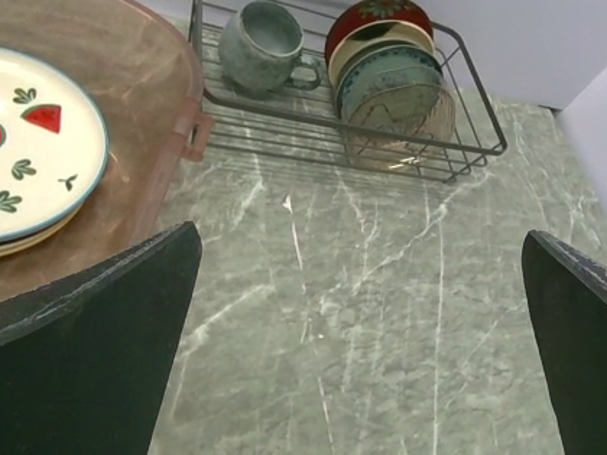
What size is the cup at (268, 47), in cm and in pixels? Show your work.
Physical span: about 10.5 cm
Opposite edges: (263, 2), (273, 90)
Apparent span = sqrt((273 - 263)^2 + (90 - 2)^2) = 89 px
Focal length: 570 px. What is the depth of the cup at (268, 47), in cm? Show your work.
Distance from the camera = focal length * physical span / apparent span = 570 * 10.5 / 89 = 67.2 cm
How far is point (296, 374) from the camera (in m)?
0.542
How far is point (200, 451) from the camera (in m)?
0.462
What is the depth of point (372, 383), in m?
0.574
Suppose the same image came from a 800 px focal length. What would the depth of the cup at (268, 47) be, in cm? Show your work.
Distance from the camera = focal length * physical span / apparent span = 800 * 10.5 / 89 = 94.4 cm
